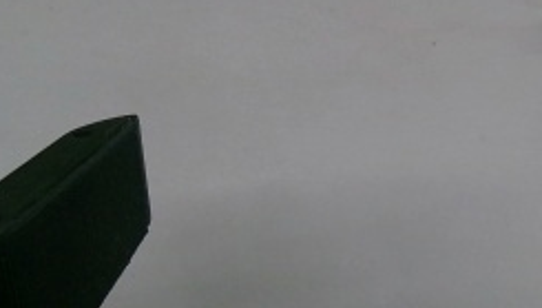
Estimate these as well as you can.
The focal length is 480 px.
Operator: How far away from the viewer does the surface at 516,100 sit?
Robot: 22.8 centimetres
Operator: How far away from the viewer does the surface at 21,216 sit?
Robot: 6.7 centimetres
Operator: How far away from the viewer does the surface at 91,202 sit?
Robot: 8.0 centimetres
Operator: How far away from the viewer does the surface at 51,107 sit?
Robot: 20.9 centimetres
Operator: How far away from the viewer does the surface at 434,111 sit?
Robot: 22.0 centimetres
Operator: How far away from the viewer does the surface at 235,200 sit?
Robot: 18.8 centimetres
